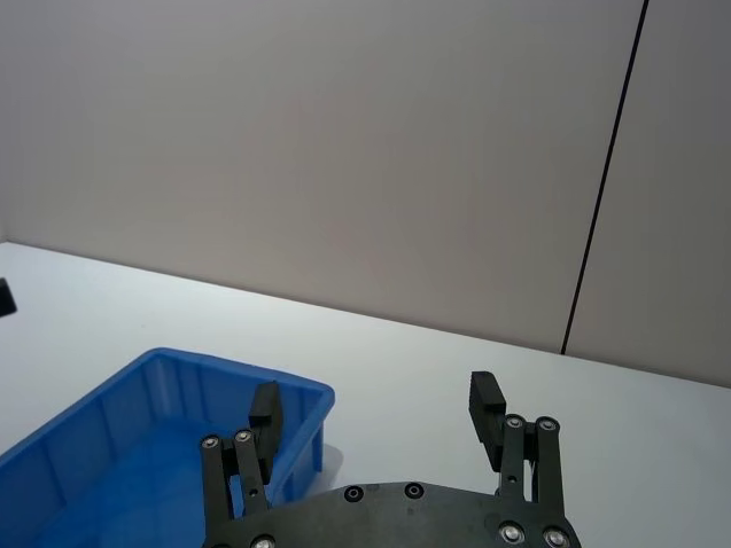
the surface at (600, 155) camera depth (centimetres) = 46
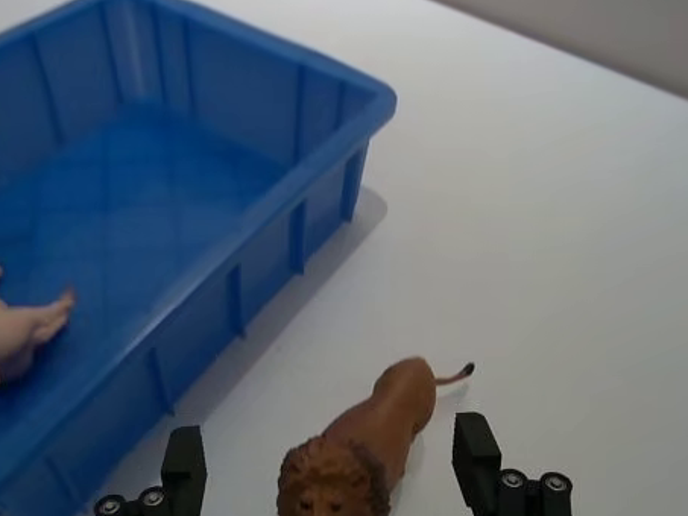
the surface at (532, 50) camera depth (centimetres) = 48
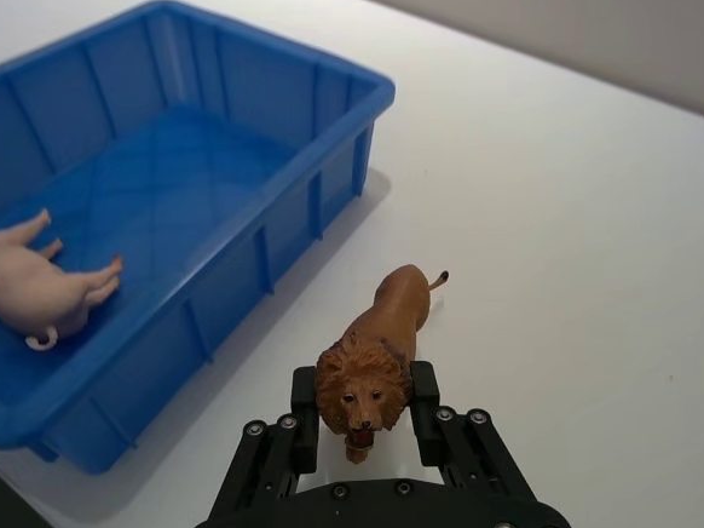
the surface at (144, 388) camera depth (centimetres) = 18
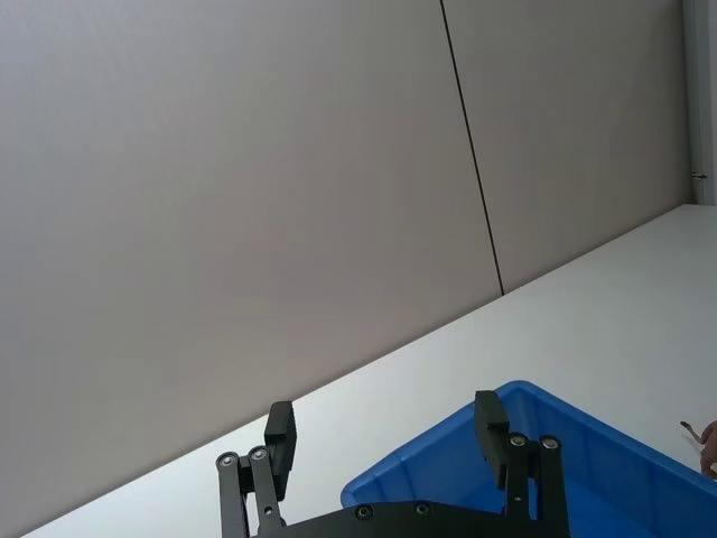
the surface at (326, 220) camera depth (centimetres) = 55
